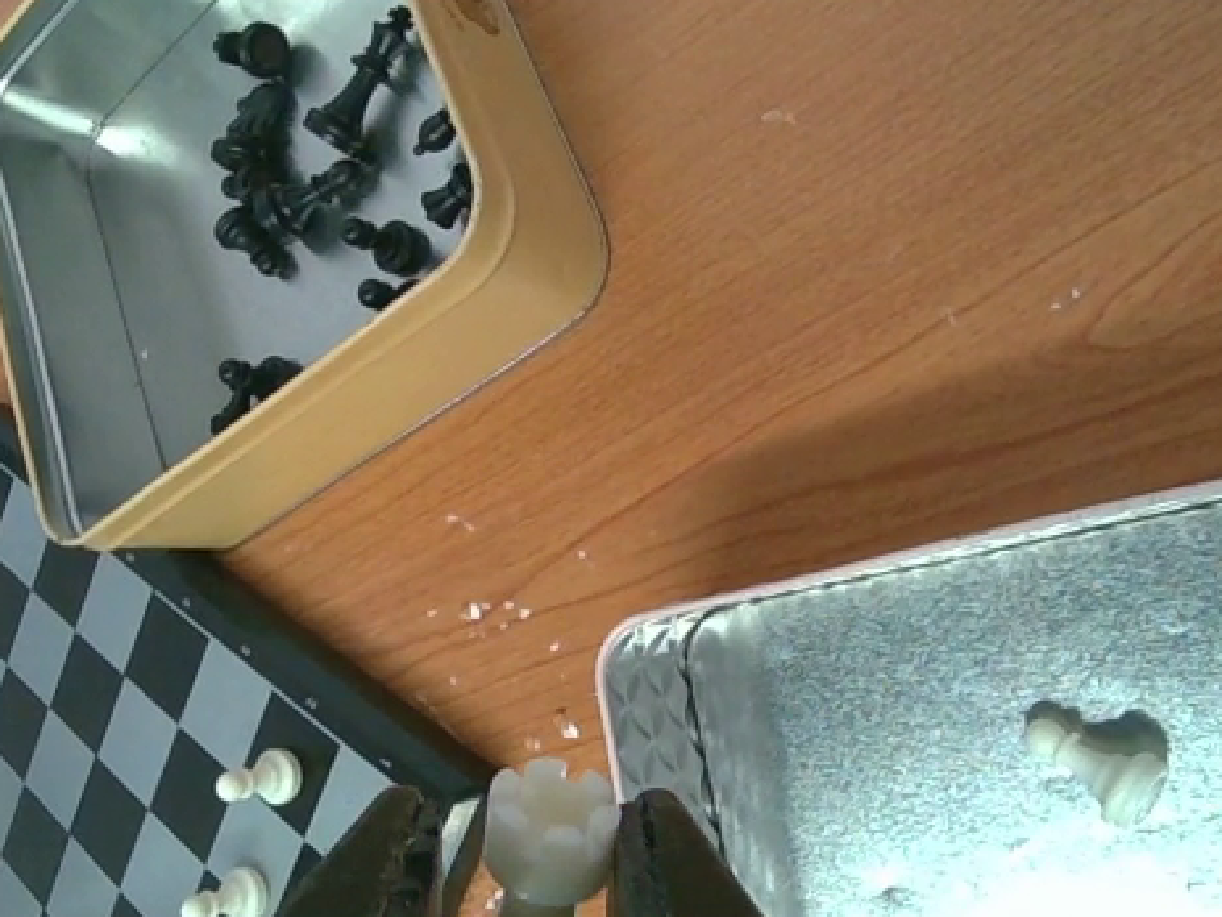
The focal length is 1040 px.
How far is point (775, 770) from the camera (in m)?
0.237
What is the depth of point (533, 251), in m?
0.245
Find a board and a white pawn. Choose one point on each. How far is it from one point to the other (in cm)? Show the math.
Board: at (77, 691), depth: about 36.1 cm
White pawn: at (275, 778), depth: about 29.5 cm
Gap across the image: about 8.6 cm
Depth gap = 36.1 - 29.5 = 6.6 cm
Straight-line distance = sqrt(gap across the image^2 + depth gap^2) = sqrt(8.6^2 + 6.6^2) = 10.8 cm
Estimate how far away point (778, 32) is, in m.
0.252
